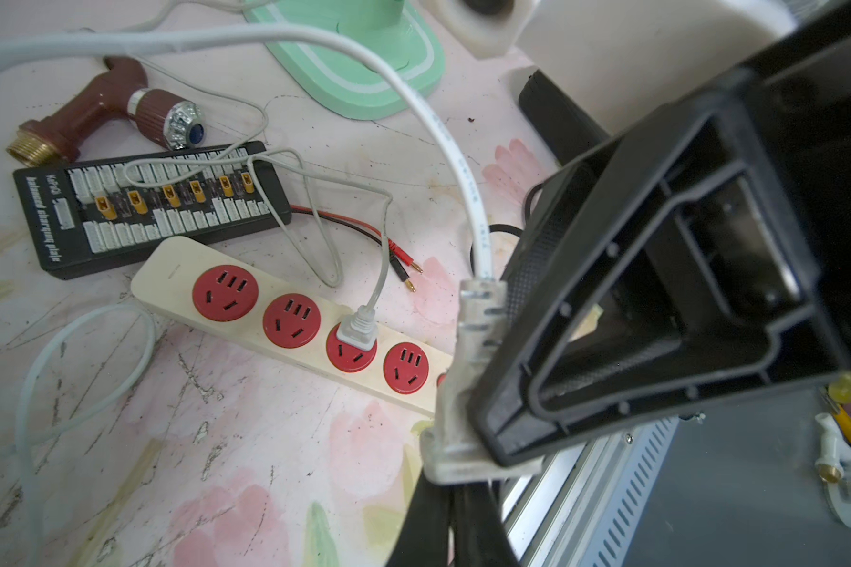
Query: need to line up on the brown nozzle, how much each way
Answer in inches. No need to be exact.
Result: 9 inches to the left, 4 inches up.
Query: What is the Euclidean distance from the gripper fingertips to the black connector board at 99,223, in inches? No need to be exact.
Result: About 11 inches.
Query: In this image, is the white plug at 357,332 less than 2.5 inches from the tips of the fingers? Answer yes or no.
Result: No.
Query: Do we move right or left to line up with the power strip at 175,283?
Result: Left.
